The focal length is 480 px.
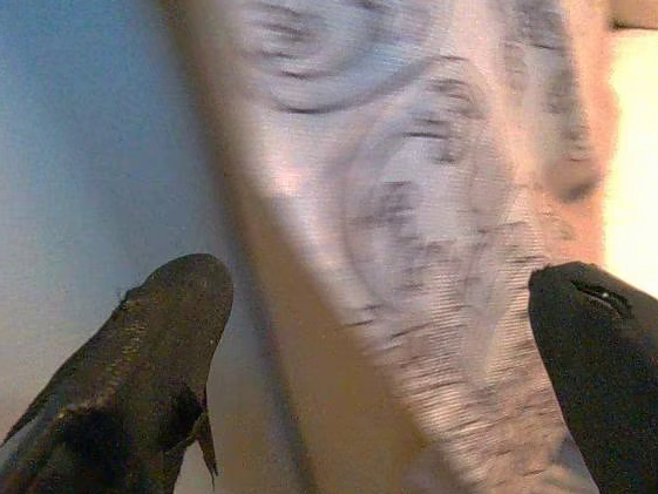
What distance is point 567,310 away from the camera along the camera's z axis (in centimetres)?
8.2

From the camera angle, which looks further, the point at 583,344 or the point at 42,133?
the point at 42,133

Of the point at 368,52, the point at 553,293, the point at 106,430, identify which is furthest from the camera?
the point at 368,52

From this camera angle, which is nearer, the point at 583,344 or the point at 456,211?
the point at 583,344

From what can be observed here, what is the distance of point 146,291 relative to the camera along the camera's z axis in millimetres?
79

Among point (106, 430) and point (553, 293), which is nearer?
point (106, 430)

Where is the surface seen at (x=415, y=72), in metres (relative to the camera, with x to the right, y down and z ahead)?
(0.034, -0.068, 0.186)

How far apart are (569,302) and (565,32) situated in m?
0.31

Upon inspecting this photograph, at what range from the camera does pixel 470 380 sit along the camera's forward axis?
0.719 feet

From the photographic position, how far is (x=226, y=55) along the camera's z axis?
164 mm

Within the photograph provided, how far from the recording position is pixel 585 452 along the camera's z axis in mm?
81

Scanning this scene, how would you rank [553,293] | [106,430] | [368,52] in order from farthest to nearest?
[368,52] → [553,293] → [106,430]

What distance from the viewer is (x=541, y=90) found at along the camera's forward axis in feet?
1.00

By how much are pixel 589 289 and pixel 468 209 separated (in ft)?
0.41

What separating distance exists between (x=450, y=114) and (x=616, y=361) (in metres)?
0.14

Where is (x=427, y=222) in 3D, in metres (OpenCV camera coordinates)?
(0.040, -0.010, 0.194)

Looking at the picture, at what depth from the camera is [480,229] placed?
0.21m

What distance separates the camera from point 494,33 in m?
0.24

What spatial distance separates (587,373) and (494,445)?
17.6cm

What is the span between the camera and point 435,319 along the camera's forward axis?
205mm

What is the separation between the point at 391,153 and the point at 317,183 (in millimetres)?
31

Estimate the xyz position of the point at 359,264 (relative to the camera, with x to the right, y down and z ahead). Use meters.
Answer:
(0.012, 0.007, 0.191)

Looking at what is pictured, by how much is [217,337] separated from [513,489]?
221 millimetres
